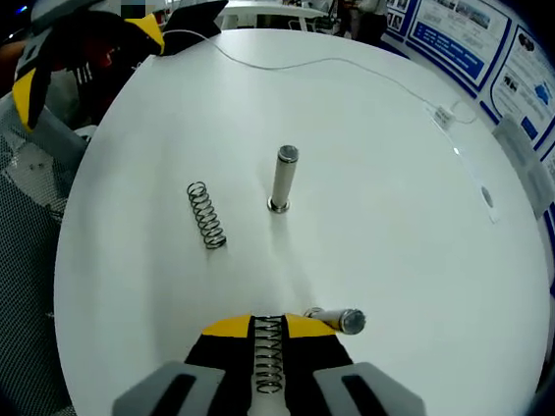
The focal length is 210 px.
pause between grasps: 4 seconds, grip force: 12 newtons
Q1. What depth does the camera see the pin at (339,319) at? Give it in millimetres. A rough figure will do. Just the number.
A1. 74

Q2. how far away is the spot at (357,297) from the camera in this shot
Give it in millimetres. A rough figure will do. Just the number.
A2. 130

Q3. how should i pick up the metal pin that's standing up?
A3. come in gently and grip it around the shaft so it doesn't tip over.

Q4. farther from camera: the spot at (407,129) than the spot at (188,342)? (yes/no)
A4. Yes.

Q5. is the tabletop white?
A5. yes, it's white

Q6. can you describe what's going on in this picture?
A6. a gripper with yellow and black fingertips is holding a coil spring over a white table. another spring and two metal pins are on the table, with a thin white cable running across the far side. blue and white posters are visible in the background.

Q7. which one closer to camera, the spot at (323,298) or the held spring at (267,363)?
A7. held spring at (267,363)

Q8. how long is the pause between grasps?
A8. 4 seconds

